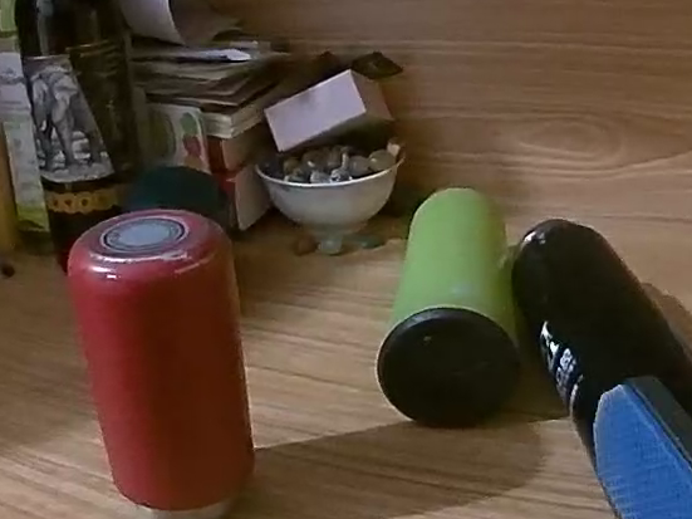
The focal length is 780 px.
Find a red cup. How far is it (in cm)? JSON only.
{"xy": [152, 278], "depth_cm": 25.9}
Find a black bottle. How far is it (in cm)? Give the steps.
Pixel: (68, 28)
Endpoints: (23, 61), (126, 46)
Apparent span = sqrt((126 - 23)**2 + (61 - 46)**2) = 104 px
Real span ~ 7.0 cm
Distance from the camera = focal length * real span / apparent span = 780 * 7.0 / 104 = 52.5 cm
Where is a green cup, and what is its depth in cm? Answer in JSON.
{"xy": [452, 341], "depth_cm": 33.9}
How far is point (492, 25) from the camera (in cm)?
55.9
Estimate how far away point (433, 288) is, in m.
0.360
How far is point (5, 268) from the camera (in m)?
0.561
